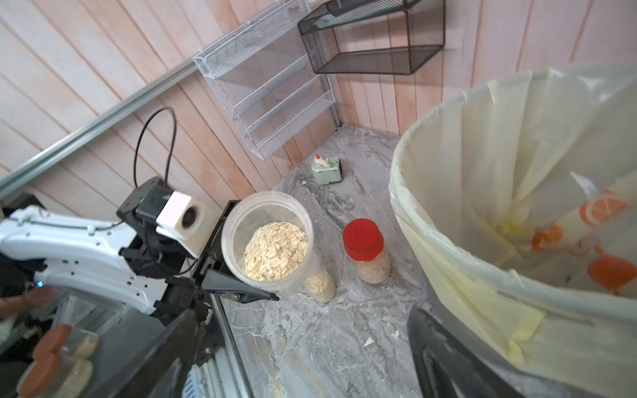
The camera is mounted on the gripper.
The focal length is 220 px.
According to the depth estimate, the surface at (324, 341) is 431 millimeters from the camera.
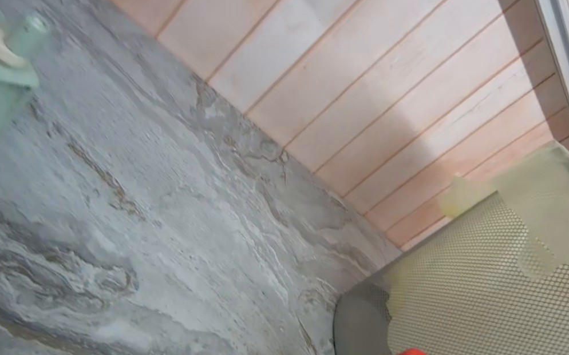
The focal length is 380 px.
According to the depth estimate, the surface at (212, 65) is 535 millimeters from the camera.
